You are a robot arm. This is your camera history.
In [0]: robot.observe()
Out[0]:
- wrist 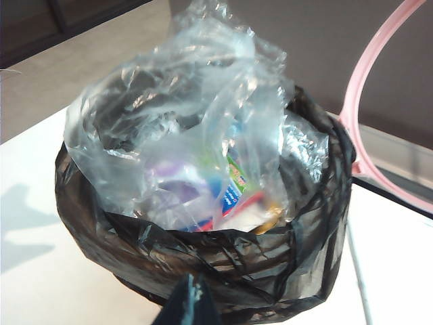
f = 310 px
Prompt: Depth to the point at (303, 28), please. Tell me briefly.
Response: 58.5 cm or so.

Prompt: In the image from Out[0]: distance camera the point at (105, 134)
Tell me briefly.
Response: 22.6 cm or so.

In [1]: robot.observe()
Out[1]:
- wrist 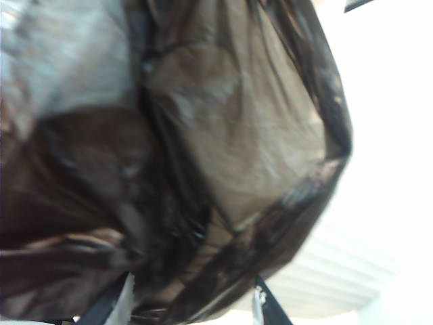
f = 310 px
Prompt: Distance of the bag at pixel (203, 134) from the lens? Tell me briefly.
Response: It's roughly 9.2 cm from the lens.

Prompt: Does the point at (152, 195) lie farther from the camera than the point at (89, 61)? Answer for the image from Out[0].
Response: no

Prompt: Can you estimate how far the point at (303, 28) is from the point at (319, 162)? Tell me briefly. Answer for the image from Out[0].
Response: They're about 43.1 cm apart.

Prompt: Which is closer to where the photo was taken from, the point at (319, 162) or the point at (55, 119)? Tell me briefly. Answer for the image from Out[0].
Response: Looks like the point at (319, 162).

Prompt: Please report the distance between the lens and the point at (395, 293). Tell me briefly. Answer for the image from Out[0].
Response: Around 42.6 cm.

